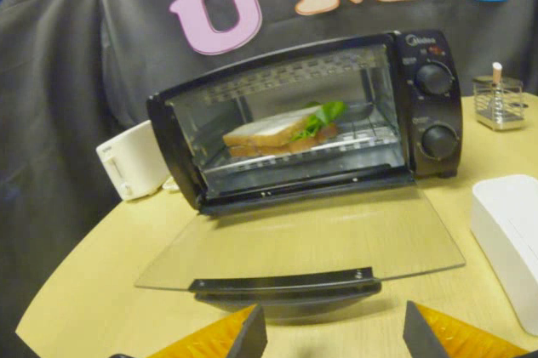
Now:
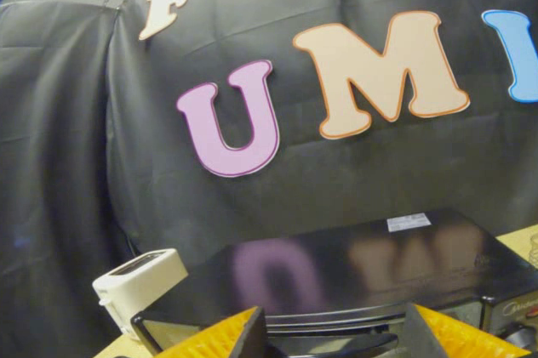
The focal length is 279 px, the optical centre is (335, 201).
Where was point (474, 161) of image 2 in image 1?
hidden
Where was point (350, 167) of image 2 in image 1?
[322, 35]
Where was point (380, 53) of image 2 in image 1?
out of view
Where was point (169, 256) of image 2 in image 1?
hidden
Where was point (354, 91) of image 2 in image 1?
out of view
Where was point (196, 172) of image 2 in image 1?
[186, 56]
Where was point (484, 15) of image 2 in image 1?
out of view
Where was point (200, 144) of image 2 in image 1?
[191, 33]
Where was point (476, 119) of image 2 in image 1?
[431, 6]
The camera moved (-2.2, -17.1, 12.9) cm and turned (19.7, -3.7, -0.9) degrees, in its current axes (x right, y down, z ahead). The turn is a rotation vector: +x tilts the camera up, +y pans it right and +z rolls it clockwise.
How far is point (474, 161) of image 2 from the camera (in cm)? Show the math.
Match in image 1: hidden, so can't triangulate
Estimated depth ≈ 59.2 cm
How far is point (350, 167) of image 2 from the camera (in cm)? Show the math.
Match in image 1: (322, 35)
Lens distortion: too large to triangulate
Estimated depth ≈ 63.6 cm
